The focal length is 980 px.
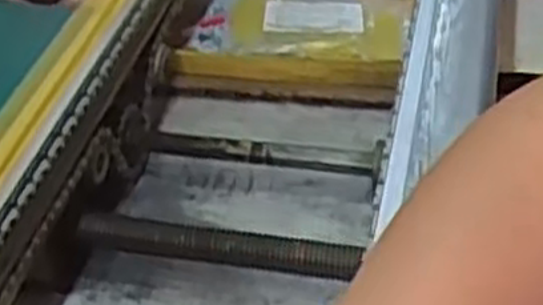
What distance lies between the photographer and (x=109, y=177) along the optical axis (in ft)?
1.961

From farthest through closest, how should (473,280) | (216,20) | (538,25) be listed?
1. (538,25)
2. (216,20)
3. (473,280)

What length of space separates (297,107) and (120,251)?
17.4 centimetres

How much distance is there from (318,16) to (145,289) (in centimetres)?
25.4

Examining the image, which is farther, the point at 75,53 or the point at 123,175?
the point at 123,175

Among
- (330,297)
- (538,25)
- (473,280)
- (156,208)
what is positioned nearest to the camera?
(473,280)

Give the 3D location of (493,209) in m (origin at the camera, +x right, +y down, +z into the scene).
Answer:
(0.073, 0.019, 0.329)

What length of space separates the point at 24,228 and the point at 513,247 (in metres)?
0.260

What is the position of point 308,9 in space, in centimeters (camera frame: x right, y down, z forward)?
(2.7, -10.5, 72.2)

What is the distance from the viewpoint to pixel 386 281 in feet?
1.038

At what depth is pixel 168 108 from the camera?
692 millimetres

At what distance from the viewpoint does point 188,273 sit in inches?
22.50

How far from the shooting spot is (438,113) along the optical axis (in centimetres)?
49.4

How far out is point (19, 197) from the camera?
485 millimetres

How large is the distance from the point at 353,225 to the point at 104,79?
0.567 feet

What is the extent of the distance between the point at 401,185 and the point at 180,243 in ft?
0.469

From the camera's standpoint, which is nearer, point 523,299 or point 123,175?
point 523,299

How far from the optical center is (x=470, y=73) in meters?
0.537

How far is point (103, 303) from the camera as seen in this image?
56.4 cm

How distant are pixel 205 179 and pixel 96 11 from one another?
5.11 inches

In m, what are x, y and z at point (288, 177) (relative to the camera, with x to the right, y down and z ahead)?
(0.010, 0.016, 0.629)

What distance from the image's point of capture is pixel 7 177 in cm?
48.4

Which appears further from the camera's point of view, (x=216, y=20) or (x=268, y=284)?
(x=216, y=20)
